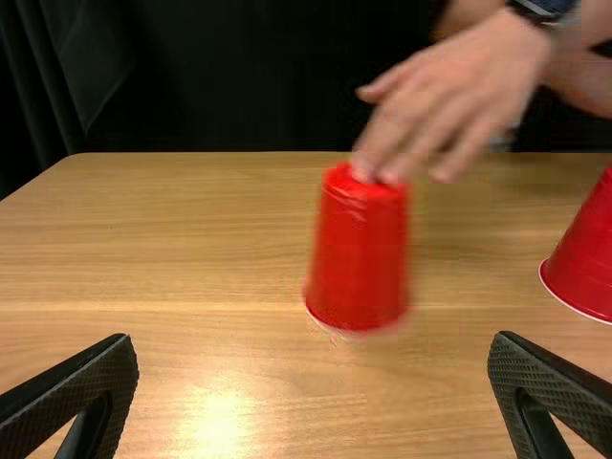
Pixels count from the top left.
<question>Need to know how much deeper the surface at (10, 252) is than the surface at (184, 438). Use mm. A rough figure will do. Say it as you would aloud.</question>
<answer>one hundred fifty-eight millimetres</answer>
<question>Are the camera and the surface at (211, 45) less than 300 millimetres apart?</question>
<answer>no</answer>
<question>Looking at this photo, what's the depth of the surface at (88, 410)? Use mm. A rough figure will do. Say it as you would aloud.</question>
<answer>sixty-five millimetres</answer>
